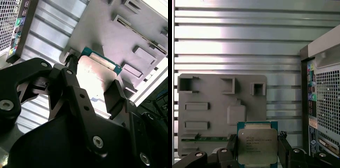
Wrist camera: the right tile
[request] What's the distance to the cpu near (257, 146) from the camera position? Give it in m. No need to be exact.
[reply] 0.15 m
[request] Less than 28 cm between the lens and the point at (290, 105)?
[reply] No
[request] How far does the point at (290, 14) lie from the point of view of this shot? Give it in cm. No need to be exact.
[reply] 37 cm
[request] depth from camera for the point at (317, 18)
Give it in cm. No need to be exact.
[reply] 38 cm
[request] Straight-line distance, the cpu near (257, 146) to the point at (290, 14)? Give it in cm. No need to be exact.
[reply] 35 cm
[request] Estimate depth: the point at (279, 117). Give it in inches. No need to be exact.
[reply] 14 in
